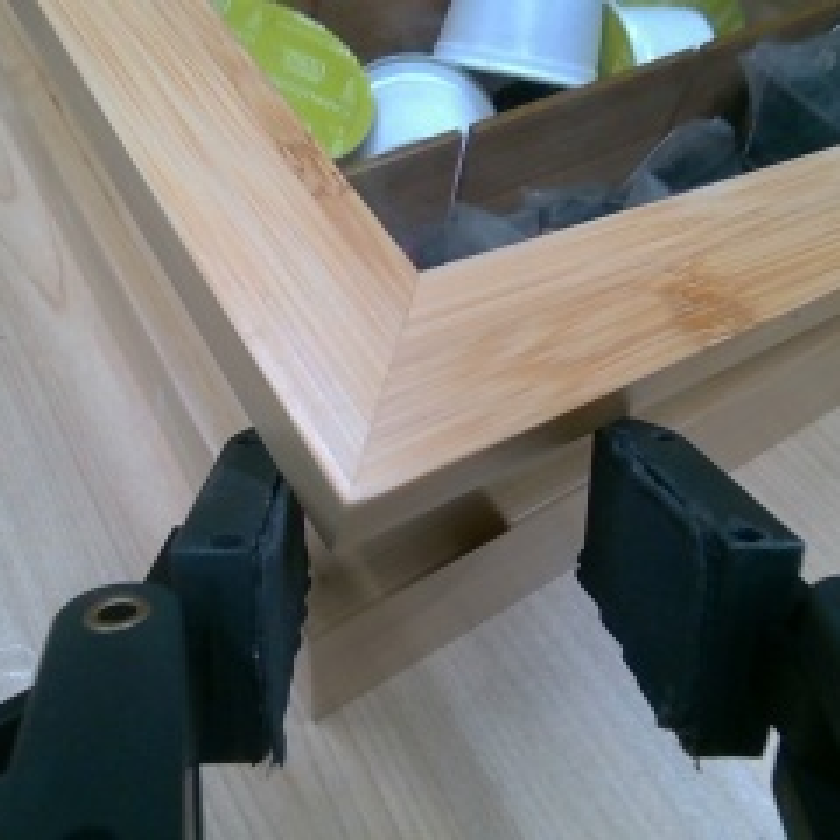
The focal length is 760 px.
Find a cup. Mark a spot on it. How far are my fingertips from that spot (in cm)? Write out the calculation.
Where the fingertips would meet: at (443, 464), depth ~ 11.2 cm
Cup: at (526, 40), depth ~ 19.4 cm
Ahead = object depth - fingertip depth = 19.4 - 11.2 = 8.2 cm
Right of the fingertips ~ 2.8 cm
Down from the fingertips ~ -10.4 cm
Distance = sqrt(ahead**2 + right**2 + down**2) = sqrt(8.2**2 + 2.8**2 + (-10.4)**2) = 13.5 cm
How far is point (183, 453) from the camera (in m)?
0.197
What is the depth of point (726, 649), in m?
0.073
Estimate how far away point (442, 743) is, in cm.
17.0
